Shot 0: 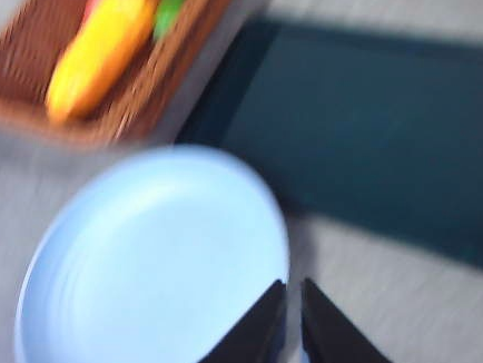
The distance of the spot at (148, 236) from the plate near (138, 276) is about 1.2 inches.
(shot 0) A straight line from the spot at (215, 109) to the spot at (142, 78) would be 2.5 inches long.
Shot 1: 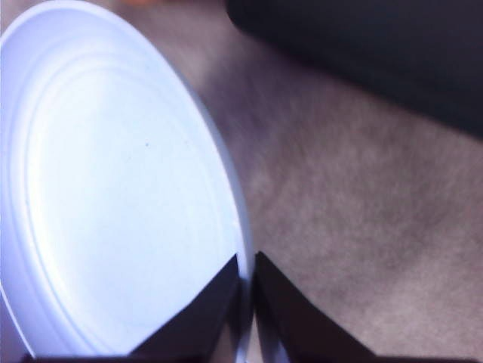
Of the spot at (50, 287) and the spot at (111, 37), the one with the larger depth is the spot at (50, 287).
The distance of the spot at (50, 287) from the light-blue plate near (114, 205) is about 3.4 inches.
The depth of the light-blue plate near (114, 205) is 7.0 inches.
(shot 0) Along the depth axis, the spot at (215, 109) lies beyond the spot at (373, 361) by 13.1 inches.
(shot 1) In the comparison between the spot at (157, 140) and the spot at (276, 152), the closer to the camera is the spot at (157, 140).
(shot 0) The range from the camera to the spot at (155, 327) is 13.7 inches.
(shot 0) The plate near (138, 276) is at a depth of 14.6 inches.
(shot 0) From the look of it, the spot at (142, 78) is 14.8 inches from the camera.
